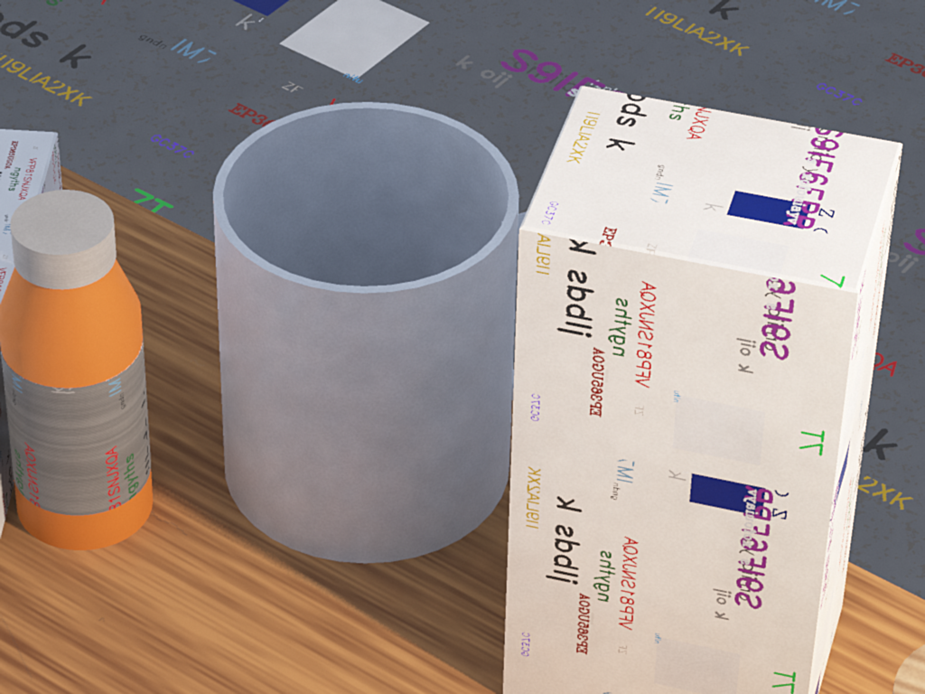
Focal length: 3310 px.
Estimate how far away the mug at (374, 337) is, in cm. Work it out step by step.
True span ≈ 14.1 cm
Edges: (365, 102), (384, 561)
Span in pixels = sqrt((384 - 365)^2 + (561 - 102)^2) = 459 px
Distance from the camera = focal length * true span / span in pixels = 3310 * 14.1 / 459 = 101.7 cm
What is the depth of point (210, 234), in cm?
219.2
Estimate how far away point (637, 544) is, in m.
0.921
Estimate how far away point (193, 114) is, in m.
2.290
